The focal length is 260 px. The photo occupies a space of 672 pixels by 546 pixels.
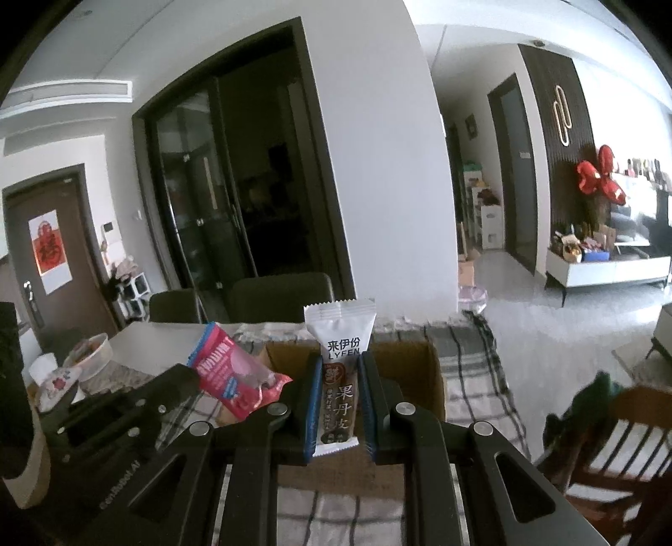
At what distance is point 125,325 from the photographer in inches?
70.04

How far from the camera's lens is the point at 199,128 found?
135.5 centimetres

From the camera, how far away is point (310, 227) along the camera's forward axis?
161.6 centimetres

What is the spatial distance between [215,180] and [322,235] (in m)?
0.848

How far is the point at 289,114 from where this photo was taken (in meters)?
1.319

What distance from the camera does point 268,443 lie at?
63 mm

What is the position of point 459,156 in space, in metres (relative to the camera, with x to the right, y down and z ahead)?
(2.045, -2.272, 3.686)

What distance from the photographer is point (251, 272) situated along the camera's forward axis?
175.2 cm

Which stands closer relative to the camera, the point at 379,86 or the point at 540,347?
the point at 379,86

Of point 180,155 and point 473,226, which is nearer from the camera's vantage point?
point 180,155

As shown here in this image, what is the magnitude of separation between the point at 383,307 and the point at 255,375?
137.8 cm

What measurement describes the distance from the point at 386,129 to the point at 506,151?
240.7 centimetres

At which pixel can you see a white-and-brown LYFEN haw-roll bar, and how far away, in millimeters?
(339, 370), 119 millimeters

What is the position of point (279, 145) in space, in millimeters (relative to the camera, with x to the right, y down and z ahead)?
(-384, -903, 1411)

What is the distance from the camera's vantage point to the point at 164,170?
1.521 m

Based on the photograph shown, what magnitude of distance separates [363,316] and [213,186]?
1.817m

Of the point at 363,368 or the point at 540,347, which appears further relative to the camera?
the point at 540,347

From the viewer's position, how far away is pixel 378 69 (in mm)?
958
